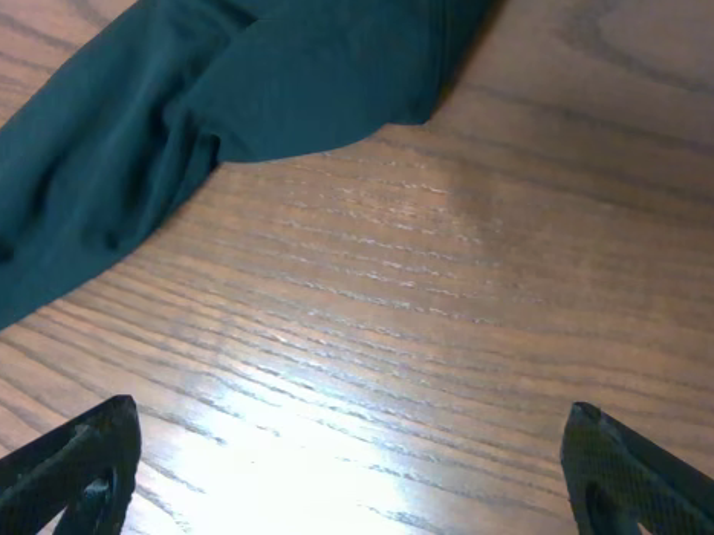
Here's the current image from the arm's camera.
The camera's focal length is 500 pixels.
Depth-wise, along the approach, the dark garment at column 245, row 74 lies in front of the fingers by 15.4 centimetres.
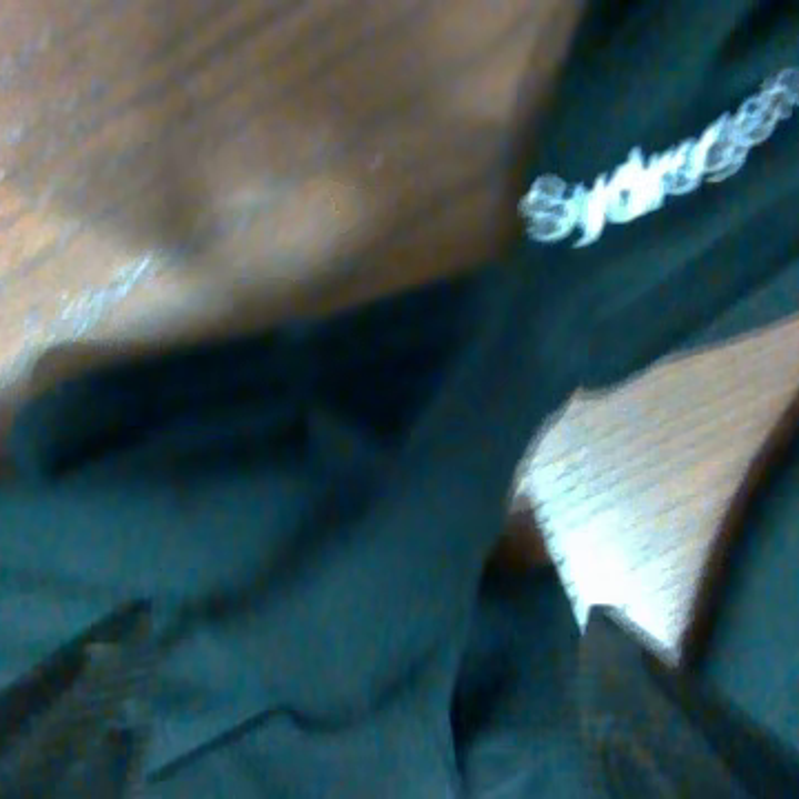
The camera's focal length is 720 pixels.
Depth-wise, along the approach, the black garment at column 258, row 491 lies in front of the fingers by 4.6 centimetres.
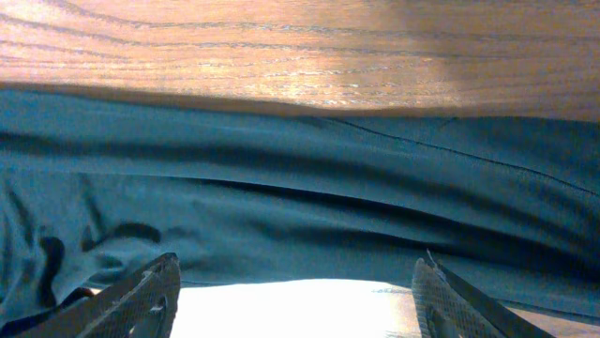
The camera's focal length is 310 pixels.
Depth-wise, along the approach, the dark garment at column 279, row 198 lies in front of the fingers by 9.9 centimetres.
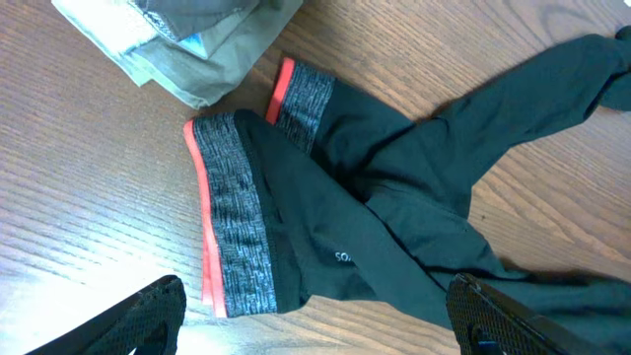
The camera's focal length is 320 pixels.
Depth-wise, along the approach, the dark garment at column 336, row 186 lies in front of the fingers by 13.6 centimetres.
